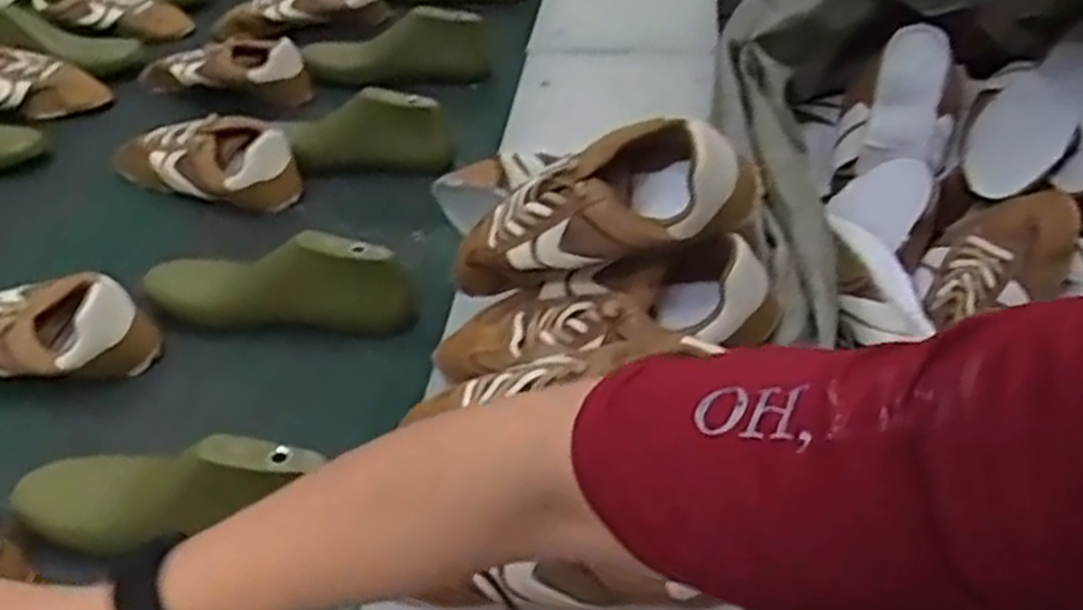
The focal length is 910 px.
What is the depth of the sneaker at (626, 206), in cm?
63.7
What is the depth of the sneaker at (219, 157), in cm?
101.3
